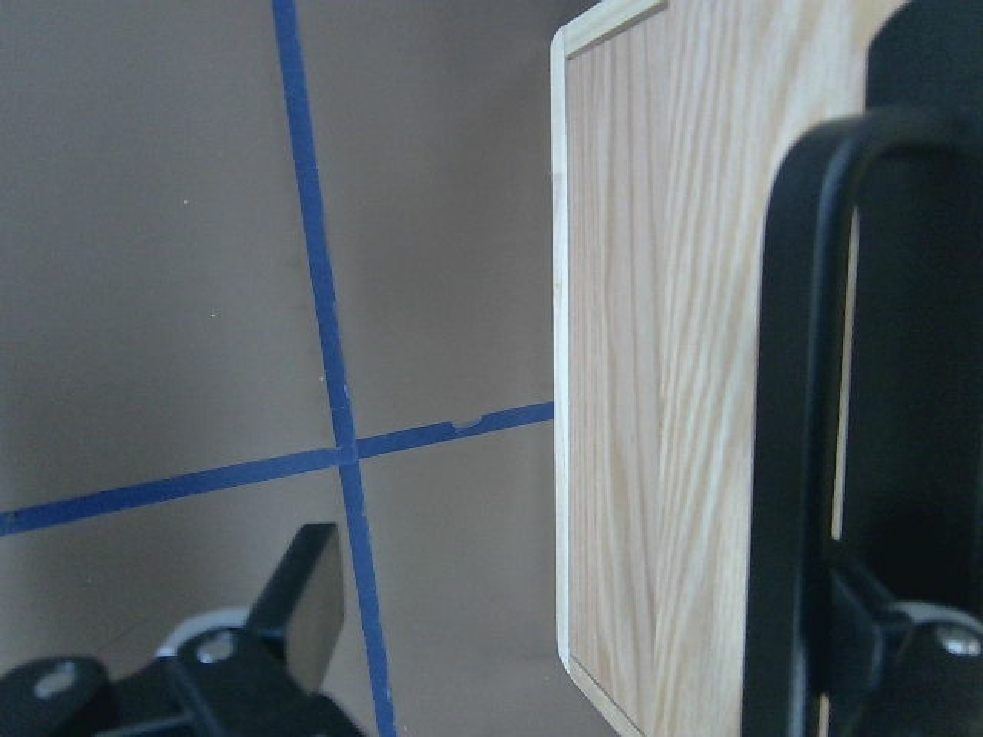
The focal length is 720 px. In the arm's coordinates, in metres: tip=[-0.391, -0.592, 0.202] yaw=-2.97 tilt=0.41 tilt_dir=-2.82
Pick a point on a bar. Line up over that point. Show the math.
Bar: pixel (790, 462)
Spot straight below the gripper: (373, 394)
Offset right in the picture: about 0.025 m
Offset up in the picture: about 0.025 m, ignoring height (the point only appears below the landing spot because of the viewpoint)
Picture right, in the arm's axes = (cos(yaw), sin(yaw)) = (cos(-2.97), sin(-2.97)) = (-0.985, -0.171)
Picture up, in the arm's axes = (-sin(yaw), cos(yaw)) = (0.171, -0.985)
Move = offset right * picture right + offset up * picture up = 0.025 * (-0.985, -0.171) + 0.025 * (0.171, -0.985) = (-0.020, -0.029) m
New position = tip + move = (-0.391, -0.592) + (-0.020, -0.029) = (-0.411, -0.621) m
Length of the move = sqrt((-0.020)^2 + (-0.029)^2) = 0.035 m
Lined up to begin with (within 0.02 m)? 0.035 >= 0.02, so no
